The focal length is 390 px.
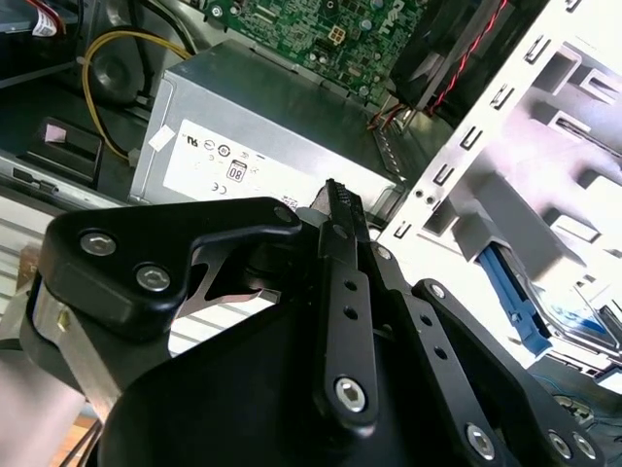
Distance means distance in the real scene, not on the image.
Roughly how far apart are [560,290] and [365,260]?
0.711 feet

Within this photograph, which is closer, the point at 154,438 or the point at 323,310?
the point at 154,438

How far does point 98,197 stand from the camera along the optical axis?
213 mm

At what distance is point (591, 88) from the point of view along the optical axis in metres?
0.30

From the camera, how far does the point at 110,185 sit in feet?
0.75

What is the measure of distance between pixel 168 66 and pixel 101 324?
12.27 inches

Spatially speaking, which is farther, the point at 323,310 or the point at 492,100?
the point at 492,100

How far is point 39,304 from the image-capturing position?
0.255 feet

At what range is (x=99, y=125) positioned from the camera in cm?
27.8

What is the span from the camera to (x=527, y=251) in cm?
28.3

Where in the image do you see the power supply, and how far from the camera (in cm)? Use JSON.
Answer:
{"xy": [273, 108], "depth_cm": 21.4}

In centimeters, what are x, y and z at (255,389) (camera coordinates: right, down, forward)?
(-0.9, 2.7, 6.5)

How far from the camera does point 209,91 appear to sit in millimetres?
190

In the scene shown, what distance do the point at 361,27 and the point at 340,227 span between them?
0.756 feet

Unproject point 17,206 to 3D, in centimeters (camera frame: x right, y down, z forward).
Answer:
(-16.3, -1.4, 21.3)

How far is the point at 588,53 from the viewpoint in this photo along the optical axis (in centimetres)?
30.4

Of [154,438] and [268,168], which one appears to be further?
[268,168]

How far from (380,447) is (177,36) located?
0.33 m
